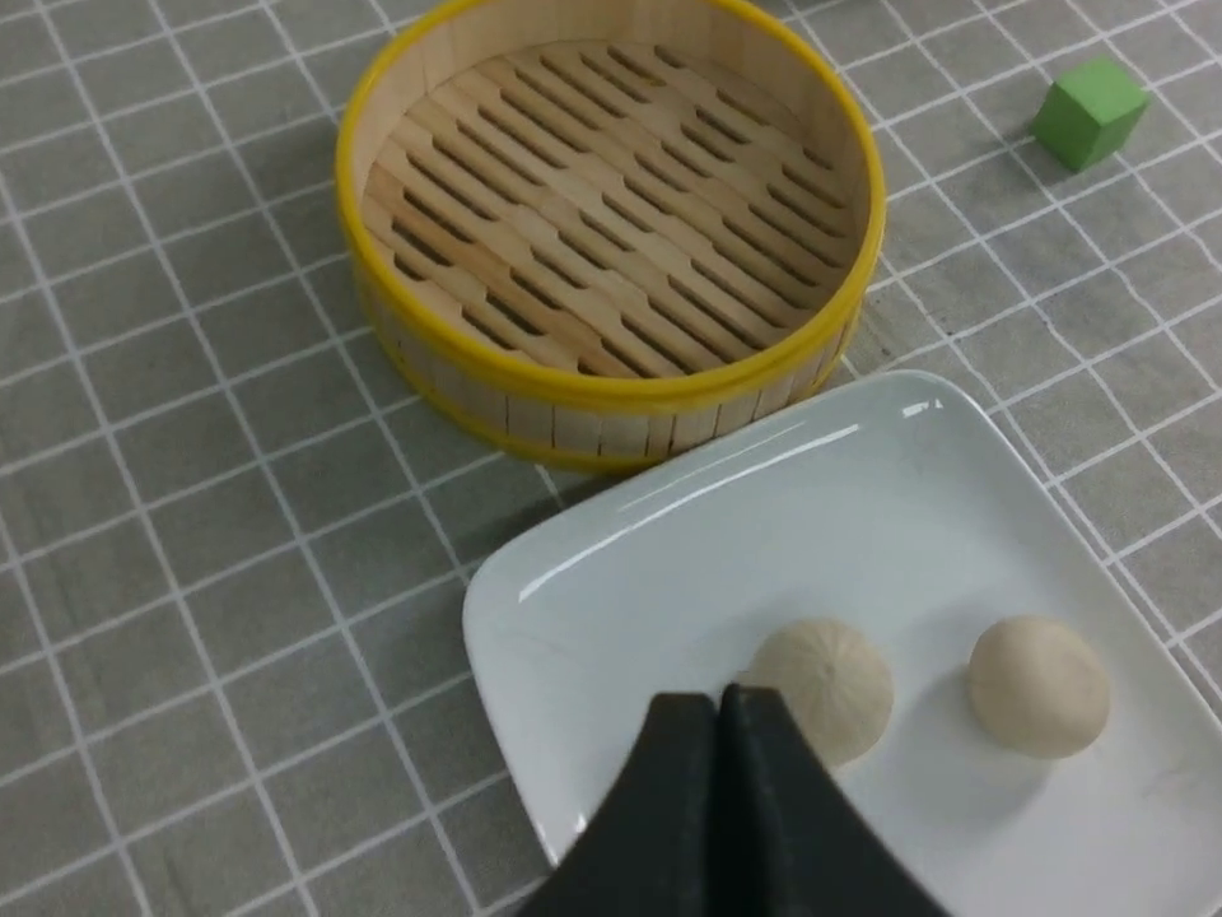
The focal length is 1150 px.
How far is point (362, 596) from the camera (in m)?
0.444
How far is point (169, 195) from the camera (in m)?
0.520
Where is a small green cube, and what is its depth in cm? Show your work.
Pixel: (1092, 110)
Opposite edges: (1056, 81), (1120, 145)
Span in the image = √((1120 - 1056)² + (145 - 81)²) = 91 px
Real span ≈ 4.5 cm
Distance from the camera = focal length × real span / span in the image = 1150 × 4.5 / 91 = 56.9 cm
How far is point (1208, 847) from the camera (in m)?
0.415
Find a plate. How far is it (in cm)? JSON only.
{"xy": [866, 513], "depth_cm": 47.2}
